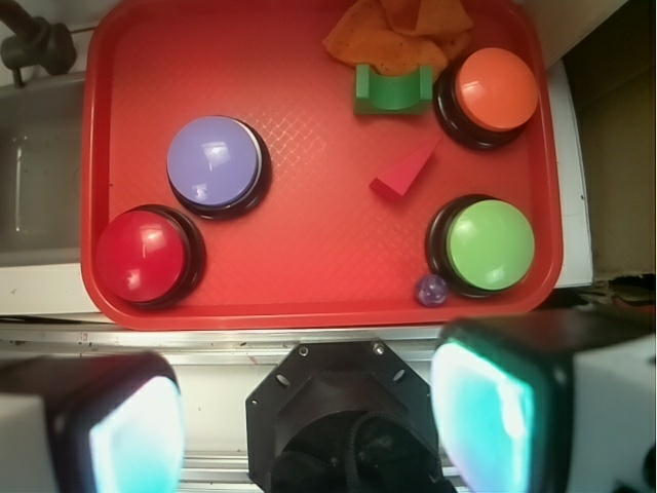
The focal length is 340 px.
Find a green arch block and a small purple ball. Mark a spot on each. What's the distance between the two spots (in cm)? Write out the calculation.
Green arch block: at (393, 90), depth ≈ 27.9 cm
Small purple ball: at (431, 289), depth ≈ 26.9 cm
Offset across the image ≈ 16.7 cm
Depth offset = 27.9 − 26.9 = 1.0 cm
Straight-line distance = √(offset across the image² + depth offset²) = √(16.7² + 1.0²) = 16.7 cm
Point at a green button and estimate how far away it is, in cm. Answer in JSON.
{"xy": [489, 243], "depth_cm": 25.5}
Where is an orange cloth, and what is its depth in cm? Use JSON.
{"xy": [399, 31], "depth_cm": 27.7}
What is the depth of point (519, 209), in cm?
29.3
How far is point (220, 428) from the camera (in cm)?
28.2
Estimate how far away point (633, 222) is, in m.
0.258
